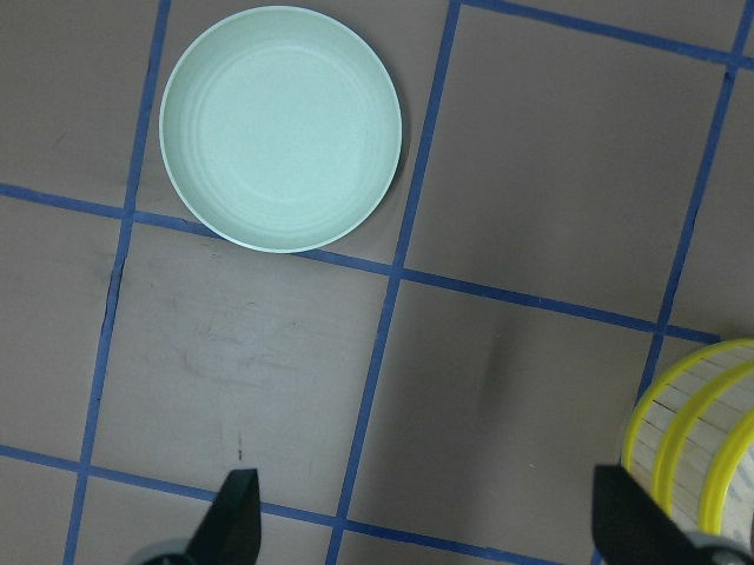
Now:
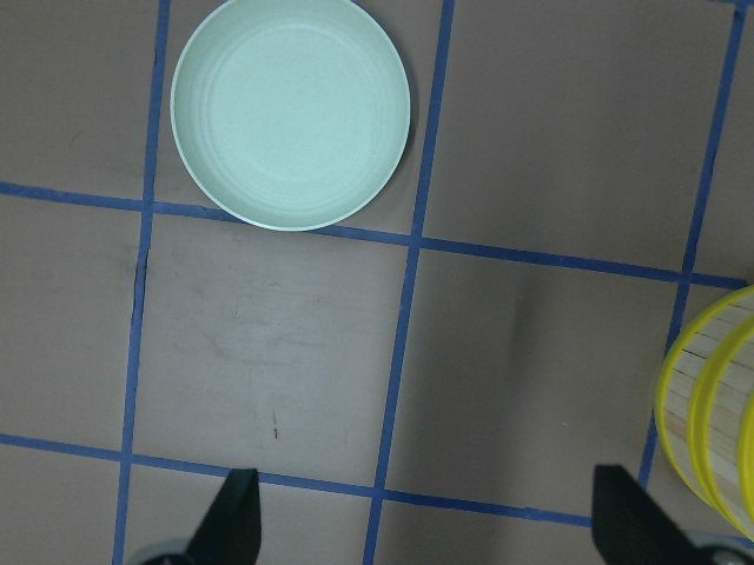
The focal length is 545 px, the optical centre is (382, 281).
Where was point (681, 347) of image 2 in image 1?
[652, 398]
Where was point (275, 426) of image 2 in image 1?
[239, 448]
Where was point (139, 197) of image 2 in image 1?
[120, 204]
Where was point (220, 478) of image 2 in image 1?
[180, 495]
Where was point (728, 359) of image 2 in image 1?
[697, 416]
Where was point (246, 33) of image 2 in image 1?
[243, 51]
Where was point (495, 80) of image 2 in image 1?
[487, 119]
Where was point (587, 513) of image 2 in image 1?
[548, 557]
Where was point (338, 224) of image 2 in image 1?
[321, 248]
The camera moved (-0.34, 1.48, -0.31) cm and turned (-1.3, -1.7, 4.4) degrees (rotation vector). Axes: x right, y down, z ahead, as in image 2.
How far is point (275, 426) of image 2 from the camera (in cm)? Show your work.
In image 1: (239, 448)
Lens distortion: small
Corrected for the turn = (239, 448) rotated by (1.3, 1.7, -4.4) degrees = (270, 443)
Disparity in y = 443 − 426 = 17 px
Pixels from centre = 443 − 281 = 162 px
Depth = (focal length × move down − pixels from centre × move ahead) / disparity = (545 × 1.48 − 162 × (-0.31)) / 17 = (806.6 − (-50.22)) / 17 = 856.82 / 17 = 50.4 cm
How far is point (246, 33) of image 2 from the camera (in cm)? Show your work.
In image 1: (243, 51)
Lens distortion: small
Corrected for the turn = (243, 51) rotated by (1.3, 1.7, -4.4) degrees = (241, 49)
Disparity in y = 49 − 33 = 16 px
Pixels from centre = 49 − 281 = -232 px
Depth = (focal length × move down − pixels from centre × move ahead) / disparity = (545 × 1.48 − (-232) × (-0.31)) / 16 = (806.6 − 71.92) / 16 = 734.68 / 16 = 45.9 cm
